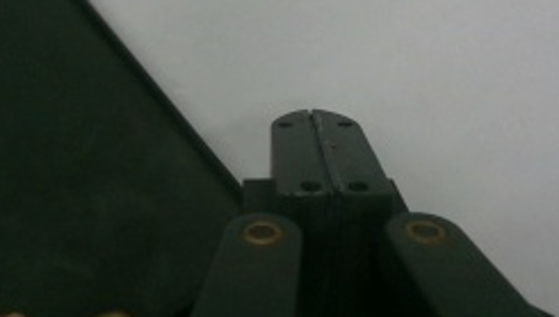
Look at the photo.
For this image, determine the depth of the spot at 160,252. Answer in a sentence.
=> Along the camera's viewing axis, the spot at 160,252 is 9.7 cm out.
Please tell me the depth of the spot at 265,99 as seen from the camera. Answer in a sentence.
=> Seen from the camera, the spot at 265,99 lies at a depth of 12.2 cm.
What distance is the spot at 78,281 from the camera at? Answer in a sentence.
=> Measured from the camera, the spot at 78,281 is 9.6 cm away.
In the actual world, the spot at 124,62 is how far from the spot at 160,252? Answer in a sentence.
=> The direct distance between the spot at 124,62 and the spot at 160,252 works out to 5.2 cm.
